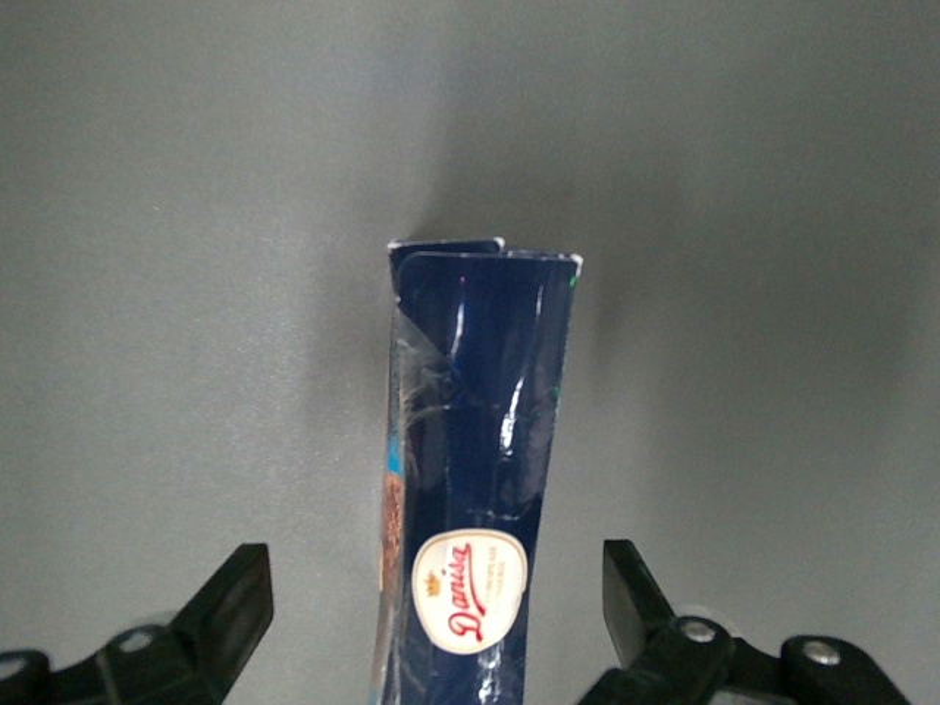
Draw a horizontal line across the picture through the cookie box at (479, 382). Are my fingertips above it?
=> no
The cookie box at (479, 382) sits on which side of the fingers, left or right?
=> right
